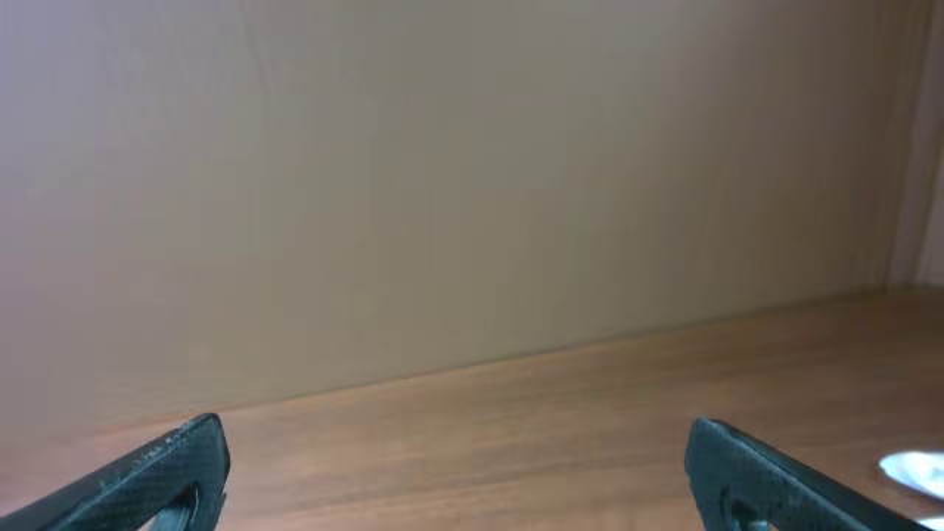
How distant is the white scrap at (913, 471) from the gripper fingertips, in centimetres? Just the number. 44
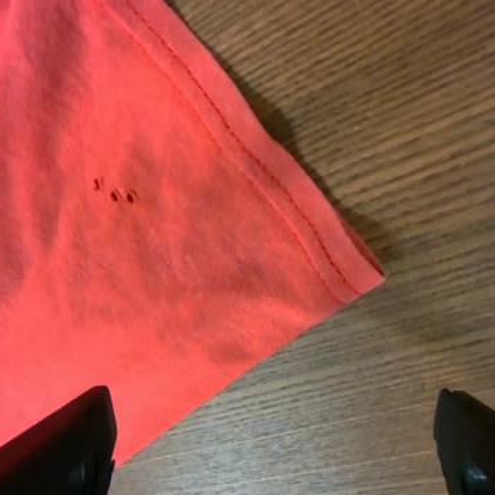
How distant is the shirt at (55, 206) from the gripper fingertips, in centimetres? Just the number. 12
